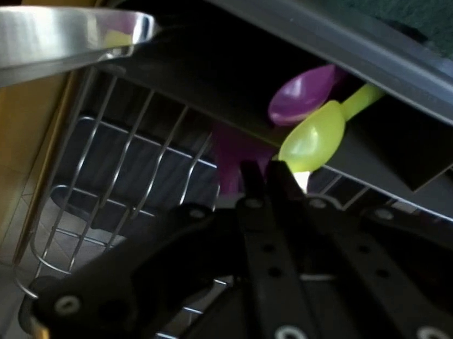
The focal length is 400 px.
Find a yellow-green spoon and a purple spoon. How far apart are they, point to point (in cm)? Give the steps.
Yellow-green spoon: at (312, 142), depth ≈ 18.2 cm
Purple spoon: at (302, 93), depth ≈ 18.1 cm
Gap in the image plane ≈ 2.3 cm
Depth gap = 18.2 - 18.1 = 0.1 cm
Distance = √(gap in the image plane² + depth gap²) = √(2.3² + 0.1²) = 2.3 cm
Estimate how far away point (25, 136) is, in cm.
41.8
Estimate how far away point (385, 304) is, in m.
0.076
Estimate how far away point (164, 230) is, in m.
0.111
